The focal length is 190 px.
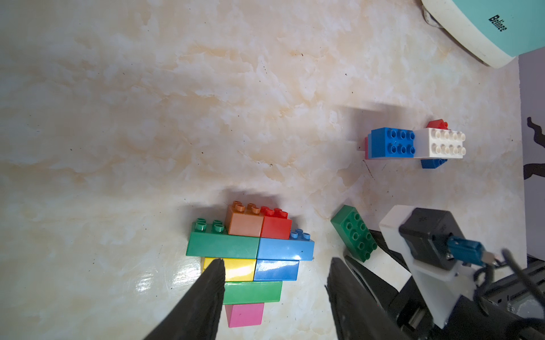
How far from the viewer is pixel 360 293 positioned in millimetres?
70

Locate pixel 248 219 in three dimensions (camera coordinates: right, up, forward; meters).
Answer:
(-0.024, -0.049, 0.177)

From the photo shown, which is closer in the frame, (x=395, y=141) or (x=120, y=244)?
(x=120, y=244)

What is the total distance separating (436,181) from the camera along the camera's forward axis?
0.336 meters

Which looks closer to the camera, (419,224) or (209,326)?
(209,326)

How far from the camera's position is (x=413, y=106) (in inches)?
12.58

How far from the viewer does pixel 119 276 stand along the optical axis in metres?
0.166

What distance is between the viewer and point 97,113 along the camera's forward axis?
6.43 inches

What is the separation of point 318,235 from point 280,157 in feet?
0.349

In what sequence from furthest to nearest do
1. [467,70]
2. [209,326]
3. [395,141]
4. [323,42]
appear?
[467,70]
[323,42]
[395,141]
[209,326]

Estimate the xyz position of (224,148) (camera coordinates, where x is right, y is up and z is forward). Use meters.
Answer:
(-0.053, 0.015, 0.202)

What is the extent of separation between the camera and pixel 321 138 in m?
0.248

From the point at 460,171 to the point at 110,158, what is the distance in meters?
0.539

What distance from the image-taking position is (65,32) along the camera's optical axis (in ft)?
0.514

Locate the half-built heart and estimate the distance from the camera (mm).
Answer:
(265, 250), 182 mm

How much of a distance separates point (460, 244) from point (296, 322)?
188mm

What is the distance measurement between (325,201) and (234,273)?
0.136 meters

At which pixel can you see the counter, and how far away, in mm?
(147, 118), 177 mm

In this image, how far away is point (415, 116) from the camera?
12.64 inches
